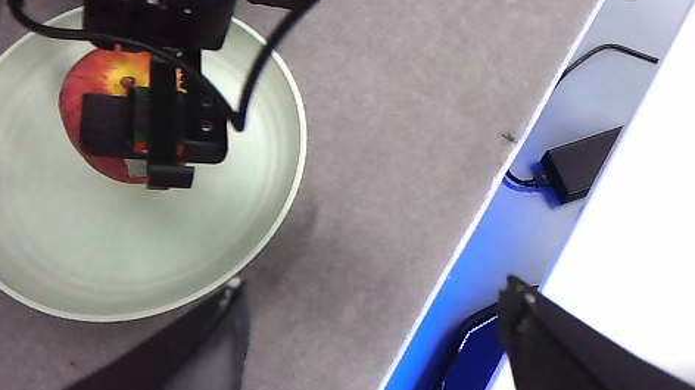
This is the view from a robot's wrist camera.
**Question:** Fingertips to the green plate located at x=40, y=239: how far (metres)? Answer in a sentence.
**Answer:** The distance from the fingertips to the green plate is 0.311 m.

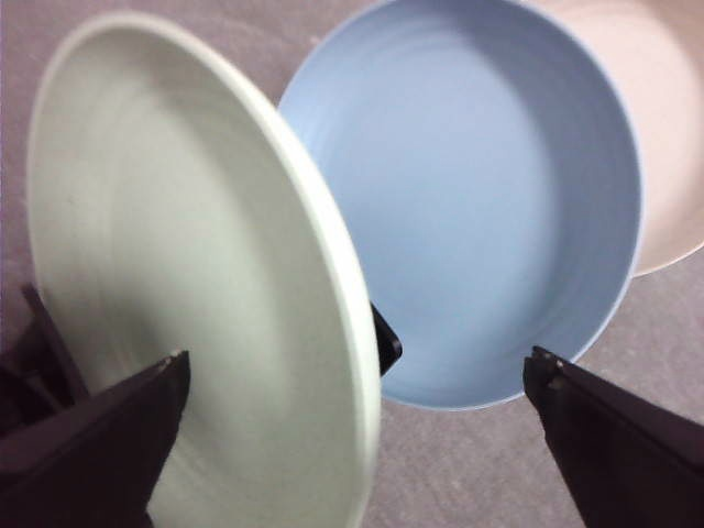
**Question:** Fingertips to the pale green plate located at x=166, y=264: how far (metres)? Answer in a sentence.
**Answer:** The distance from the fingertips to the pale green plate located at x=166, y=264 is 0.105 m.

